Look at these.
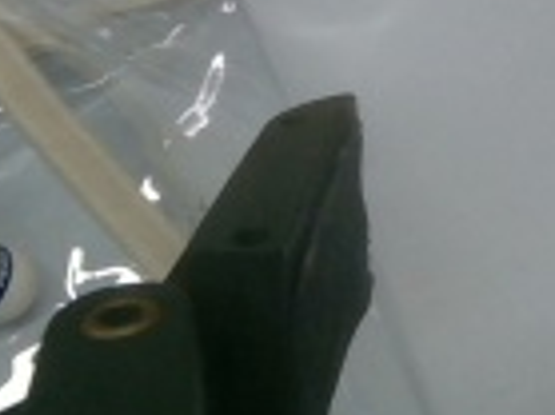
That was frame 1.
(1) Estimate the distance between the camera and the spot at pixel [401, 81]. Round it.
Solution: 14 inches
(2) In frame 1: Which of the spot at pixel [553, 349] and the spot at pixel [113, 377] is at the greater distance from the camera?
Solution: the spot at pixel [553, 349]
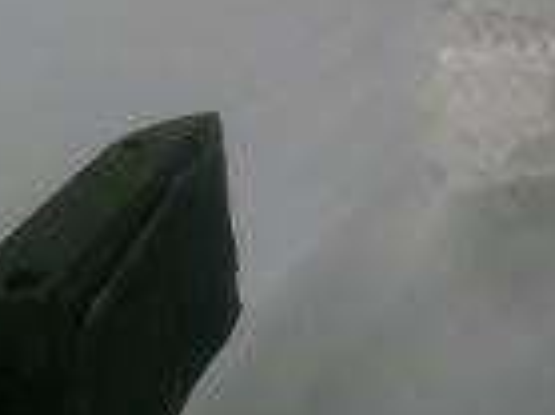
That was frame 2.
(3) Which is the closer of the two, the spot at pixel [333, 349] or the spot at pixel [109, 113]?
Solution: the spot at pixel [333, 349]
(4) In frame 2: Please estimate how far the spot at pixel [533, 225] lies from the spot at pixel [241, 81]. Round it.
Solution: 2 inches
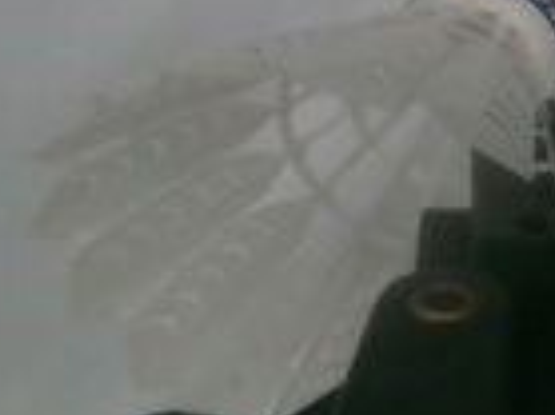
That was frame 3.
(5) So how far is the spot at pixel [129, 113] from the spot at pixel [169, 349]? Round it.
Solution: 2 inches
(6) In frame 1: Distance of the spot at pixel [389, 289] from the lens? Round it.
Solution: 14 inches
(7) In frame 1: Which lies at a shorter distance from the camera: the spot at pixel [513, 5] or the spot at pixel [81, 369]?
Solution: the spot at pixel [81, 369]
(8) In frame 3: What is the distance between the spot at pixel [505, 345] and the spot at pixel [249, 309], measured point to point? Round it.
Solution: 4 inches
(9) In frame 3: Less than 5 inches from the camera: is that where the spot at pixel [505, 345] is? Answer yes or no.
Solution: yes
